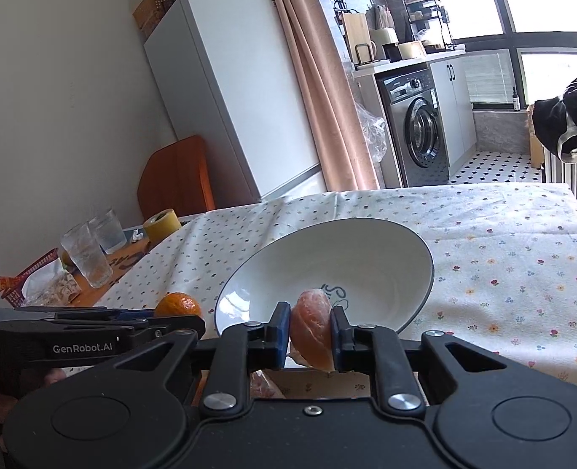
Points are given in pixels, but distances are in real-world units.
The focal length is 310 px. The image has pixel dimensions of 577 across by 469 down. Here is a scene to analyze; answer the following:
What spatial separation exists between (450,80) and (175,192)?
2.019 m

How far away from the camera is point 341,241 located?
0.349m

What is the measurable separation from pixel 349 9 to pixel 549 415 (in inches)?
72.28

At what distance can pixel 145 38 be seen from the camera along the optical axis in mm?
1163

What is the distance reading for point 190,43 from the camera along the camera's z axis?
942mm

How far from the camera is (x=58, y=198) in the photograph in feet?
3.607

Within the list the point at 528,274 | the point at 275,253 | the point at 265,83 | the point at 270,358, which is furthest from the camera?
the point at 265,83

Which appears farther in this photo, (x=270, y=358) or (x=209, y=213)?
(x=209, y=213)

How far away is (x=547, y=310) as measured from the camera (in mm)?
183

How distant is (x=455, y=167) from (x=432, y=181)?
426mm

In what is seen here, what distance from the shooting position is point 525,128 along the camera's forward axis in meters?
1.867

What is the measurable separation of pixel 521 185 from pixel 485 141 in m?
2.419

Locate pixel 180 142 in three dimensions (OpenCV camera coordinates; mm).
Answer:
(-478, -399, 1279)

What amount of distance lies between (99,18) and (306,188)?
1317 millimetres

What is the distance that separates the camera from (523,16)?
1.414 meters

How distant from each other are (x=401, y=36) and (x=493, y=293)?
2.772 meters

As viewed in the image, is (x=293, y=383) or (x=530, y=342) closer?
(x=530, y=342)

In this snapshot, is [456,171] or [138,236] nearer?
[138,236]

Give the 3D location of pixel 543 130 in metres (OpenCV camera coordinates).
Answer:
(0.838, -0.350, 0.743)

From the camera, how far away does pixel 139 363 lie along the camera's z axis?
0.246 ft

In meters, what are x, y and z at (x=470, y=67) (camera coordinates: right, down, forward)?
(1.514, -1.431, 2.062)

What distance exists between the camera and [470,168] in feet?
6.747

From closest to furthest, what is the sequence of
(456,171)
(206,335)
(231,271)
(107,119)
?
(206,335), (231,271), (107,119), (456,171)
